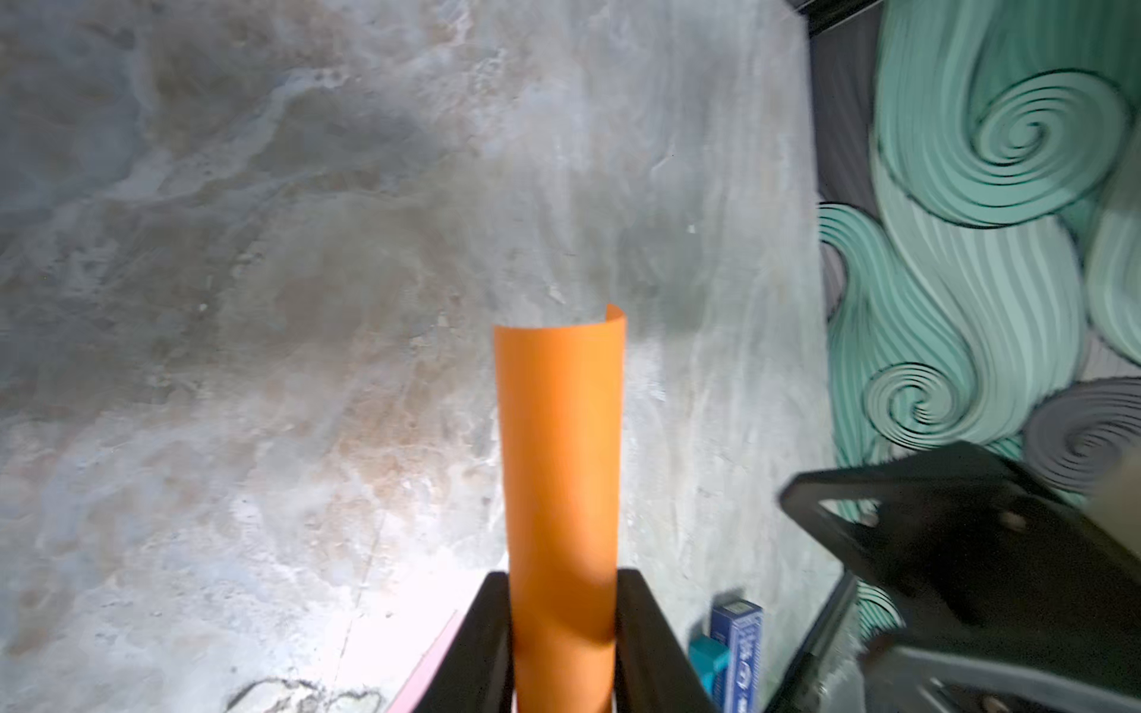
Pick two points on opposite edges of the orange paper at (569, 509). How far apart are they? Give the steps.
True size ~ 2.1 cm
Edges: (506, 509), (618, 509)
Apparent size = 618 - 506 = 112 px
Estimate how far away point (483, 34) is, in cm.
21.3
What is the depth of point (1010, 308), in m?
0.462
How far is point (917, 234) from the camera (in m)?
0.510
